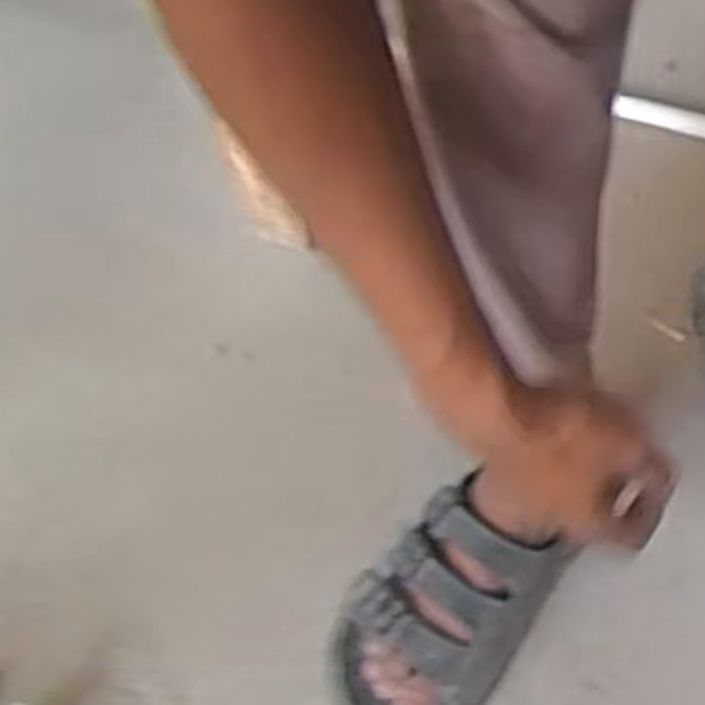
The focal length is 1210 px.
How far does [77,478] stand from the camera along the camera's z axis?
94.1 cm

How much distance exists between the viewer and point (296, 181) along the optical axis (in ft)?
1.38

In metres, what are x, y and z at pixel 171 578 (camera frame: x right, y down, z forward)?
(-0.129, 0.163, 0.880)

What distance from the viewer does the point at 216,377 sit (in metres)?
1.00

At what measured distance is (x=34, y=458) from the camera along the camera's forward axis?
0.95 m

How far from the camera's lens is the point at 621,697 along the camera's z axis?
2.591ft

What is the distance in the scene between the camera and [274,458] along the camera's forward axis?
0.90 meters

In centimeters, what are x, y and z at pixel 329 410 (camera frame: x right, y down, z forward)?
(-1.6, 4.4, 91.6)

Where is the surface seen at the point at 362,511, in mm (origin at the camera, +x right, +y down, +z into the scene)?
(8, 115, 875)

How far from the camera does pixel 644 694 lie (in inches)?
31.07

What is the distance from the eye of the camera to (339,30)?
0.41 meters

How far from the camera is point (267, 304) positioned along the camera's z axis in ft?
3.36
